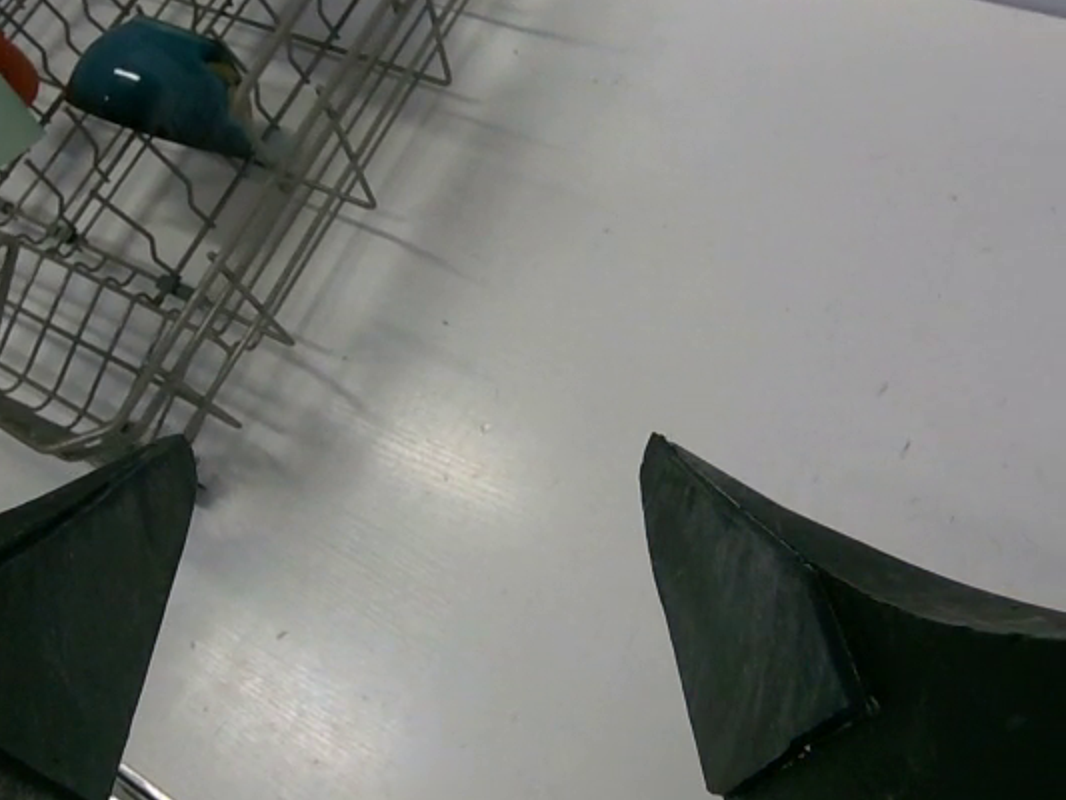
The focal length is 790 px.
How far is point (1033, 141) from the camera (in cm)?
49.6
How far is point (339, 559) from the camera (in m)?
0.489
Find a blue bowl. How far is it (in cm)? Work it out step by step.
Pixel: (143, 79)
Endpoints: (155, 135), (189, 32)
Size in the image = √((189 - 155)² + (135 - 32)²) = 108 px
Actual size ≈ 7.2 cm
Distance from the camera = focal length · actual size / size in the image = 790 · 7.2 / 108 = 52.7 cm
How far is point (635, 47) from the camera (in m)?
0.579
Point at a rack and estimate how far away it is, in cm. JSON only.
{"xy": [87, 295], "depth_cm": 58.4}
